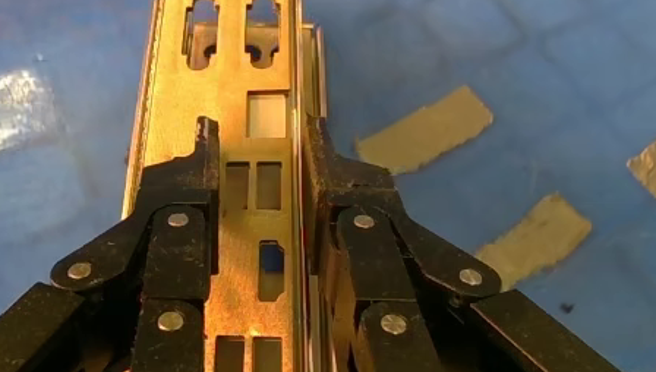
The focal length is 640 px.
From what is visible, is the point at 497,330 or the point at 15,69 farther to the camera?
the point at 15,69

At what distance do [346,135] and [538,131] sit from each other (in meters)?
0.063

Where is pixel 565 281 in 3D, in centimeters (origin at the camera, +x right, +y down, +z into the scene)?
(6.6, 2.7, 19.4)

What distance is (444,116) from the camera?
0.221 metres

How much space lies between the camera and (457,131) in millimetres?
218

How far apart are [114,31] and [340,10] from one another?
3.35 inches

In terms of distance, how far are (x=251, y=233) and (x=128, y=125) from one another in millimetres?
75

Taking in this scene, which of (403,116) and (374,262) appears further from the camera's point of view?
(403,116)

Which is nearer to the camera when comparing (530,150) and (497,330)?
(497,330)

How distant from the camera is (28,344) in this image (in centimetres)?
8.7

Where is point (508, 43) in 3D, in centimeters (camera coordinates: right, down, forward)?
(6.5, -5.2, 24.0)

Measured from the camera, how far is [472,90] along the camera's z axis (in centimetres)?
22.7

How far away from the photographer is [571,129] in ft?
0.731

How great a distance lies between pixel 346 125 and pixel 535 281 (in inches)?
2.89

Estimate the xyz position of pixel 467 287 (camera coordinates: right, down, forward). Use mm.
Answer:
(23, 17, 112)

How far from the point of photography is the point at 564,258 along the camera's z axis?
7.84 inches

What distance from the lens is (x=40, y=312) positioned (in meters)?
0.094

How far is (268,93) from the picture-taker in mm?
178

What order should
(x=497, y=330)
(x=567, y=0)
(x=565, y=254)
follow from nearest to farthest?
(x=497, y=330) → (x=565, y=254) → (x=567, y=0)

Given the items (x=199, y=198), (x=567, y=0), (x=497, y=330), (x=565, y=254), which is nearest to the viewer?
(x=497, y=330)

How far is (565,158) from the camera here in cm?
21.6

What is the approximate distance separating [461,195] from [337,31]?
2.99 inches

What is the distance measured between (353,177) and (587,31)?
0.487 ft
